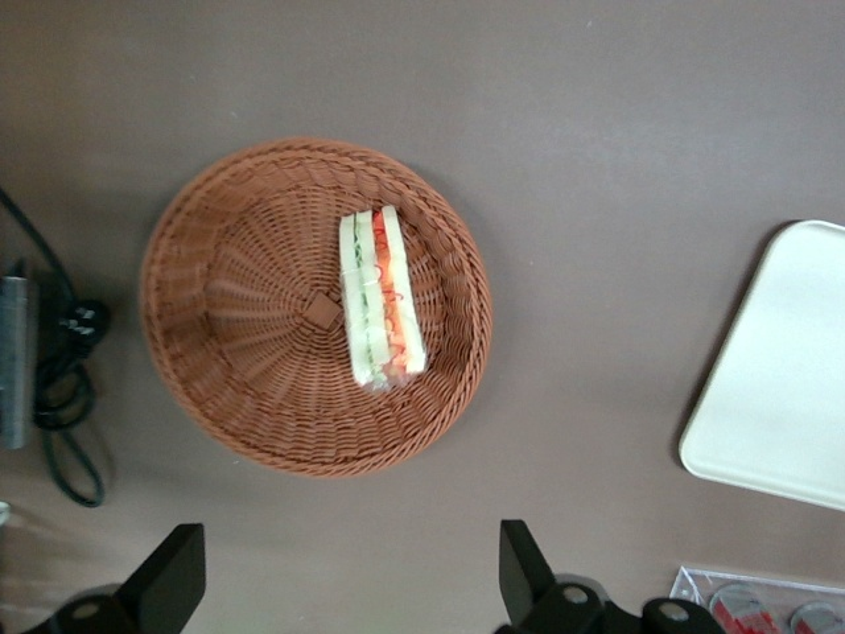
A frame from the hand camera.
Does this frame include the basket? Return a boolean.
True

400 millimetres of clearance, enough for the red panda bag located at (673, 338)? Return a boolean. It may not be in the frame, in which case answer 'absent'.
absent

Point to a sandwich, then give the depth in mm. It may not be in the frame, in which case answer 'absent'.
(380, 297), 379 millimetres

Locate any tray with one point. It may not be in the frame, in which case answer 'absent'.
(792, 383)

